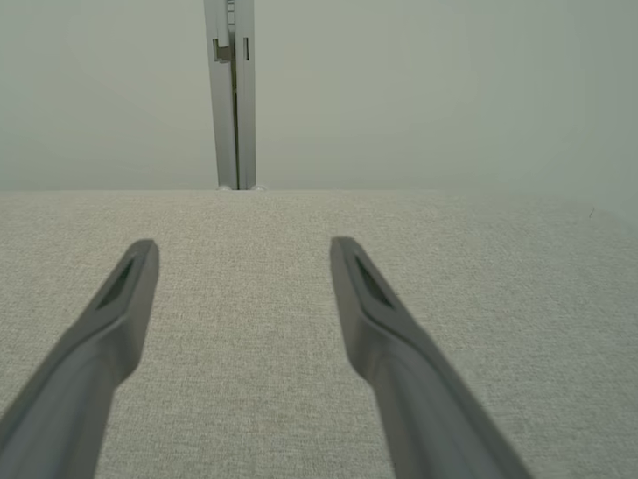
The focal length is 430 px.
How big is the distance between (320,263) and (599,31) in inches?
24.58

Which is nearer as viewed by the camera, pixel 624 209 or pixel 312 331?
pixel 312 331

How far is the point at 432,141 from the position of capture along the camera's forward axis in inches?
30.64

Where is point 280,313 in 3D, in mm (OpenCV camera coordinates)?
(-27, 52, 309)

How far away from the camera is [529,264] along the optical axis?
393 mm

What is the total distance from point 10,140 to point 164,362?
0.712 metres

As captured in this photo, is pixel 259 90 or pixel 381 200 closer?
pixel 381 200

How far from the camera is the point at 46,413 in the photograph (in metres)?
0.059

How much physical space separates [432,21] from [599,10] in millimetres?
233

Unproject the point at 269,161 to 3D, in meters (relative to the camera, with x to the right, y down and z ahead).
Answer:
(-0.088, -0.141, 0.781)

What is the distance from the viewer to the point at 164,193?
1.580ft

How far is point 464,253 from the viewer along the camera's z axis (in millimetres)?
398

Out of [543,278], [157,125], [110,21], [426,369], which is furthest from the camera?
[157,125]

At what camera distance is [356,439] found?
0.239 m

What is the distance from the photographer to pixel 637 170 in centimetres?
82.5

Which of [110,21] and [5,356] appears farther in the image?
[110,21]

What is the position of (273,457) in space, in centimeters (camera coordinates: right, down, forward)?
(-2.3, 11.1, 22.5)

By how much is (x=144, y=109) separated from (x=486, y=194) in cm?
54.9

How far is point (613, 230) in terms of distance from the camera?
0.473 meters

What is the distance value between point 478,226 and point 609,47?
47.8 centimetres

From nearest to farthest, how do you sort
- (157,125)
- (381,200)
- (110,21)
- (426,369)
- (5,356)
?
(426,369), (5,356), (381,200), (110,21), (157,125)

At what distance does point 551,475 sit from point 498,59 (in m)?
0.640

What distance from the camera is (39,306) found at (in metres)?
0.288
